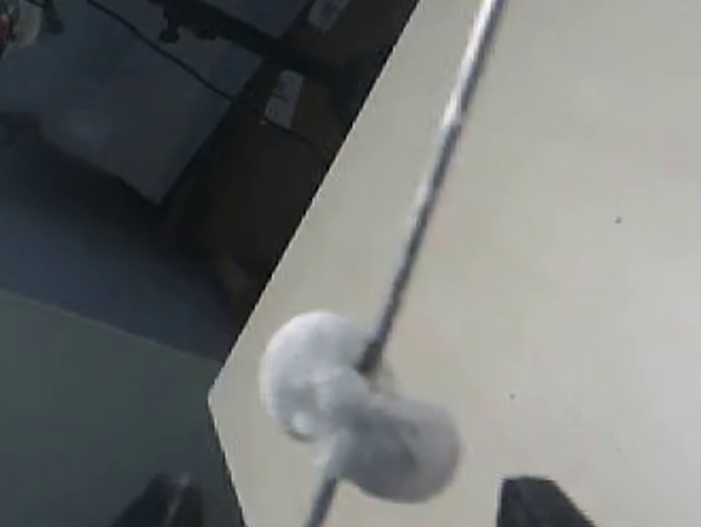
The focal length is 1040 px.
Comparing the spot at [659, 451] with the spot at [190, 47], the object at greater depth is the spot at [190, 47].
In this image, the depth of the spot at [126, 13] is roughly 1.88 m.
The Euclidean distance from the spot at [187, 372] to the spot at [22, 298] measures 0.28 m.
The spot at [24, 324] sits 1.60 m from the camera.
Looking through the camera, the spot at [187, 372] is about 1.69 m away.
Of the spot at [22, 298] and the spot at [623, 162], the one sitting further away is the spot at [22, 298].
